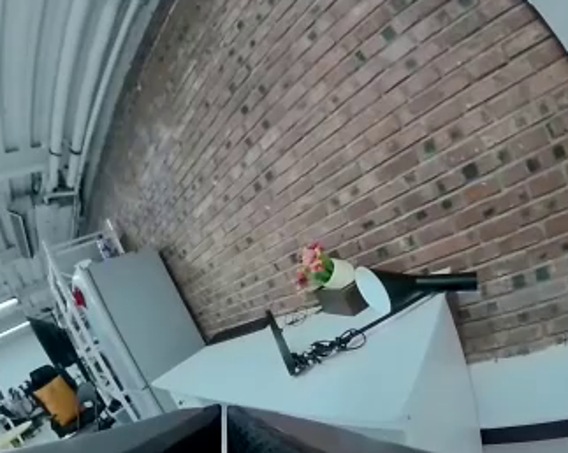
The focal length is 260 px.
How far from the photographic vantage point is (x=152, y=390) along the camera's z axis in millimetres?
1227

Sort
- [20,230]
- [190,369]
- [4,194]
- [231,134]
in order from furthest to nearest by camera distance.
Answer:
[20,230], [4,194], [231,134], [190,369]

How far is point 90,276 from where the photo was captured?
4.215 feet

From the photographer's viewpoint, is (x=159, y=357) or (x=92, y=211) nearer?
(x=159, y=357)

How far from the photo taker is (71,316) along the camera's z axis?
1992 millimetres

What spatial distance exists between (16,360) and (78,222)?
3713 mm

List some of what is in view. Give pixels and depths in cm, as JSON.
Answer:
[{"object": "lamp", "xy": [373, 290], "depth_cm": 71.0}]

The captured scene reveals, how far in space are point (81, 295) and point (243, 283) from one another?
1.094 meters

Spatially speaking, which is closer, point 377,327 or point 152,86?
point 377,327

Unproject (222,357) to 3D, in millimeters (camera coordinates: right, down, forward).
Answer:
(-247, 548, 1001)

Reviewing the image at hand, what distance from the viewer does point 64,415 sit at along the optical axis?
1660 millimetres

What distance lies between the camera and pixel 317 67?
914 mm

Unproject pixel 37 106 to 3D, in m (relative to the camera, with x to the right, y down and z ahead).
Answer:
(-1.811, -1.059, 1.502)

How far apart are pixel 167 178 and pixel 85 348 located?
2.033m

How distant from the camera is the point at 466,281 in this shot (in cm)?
60.1

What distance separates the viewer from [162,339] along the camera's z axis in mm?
1420

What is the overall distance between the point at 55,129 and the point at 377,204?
1.996 m

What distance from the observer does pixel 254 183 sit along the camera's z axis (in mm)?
1182
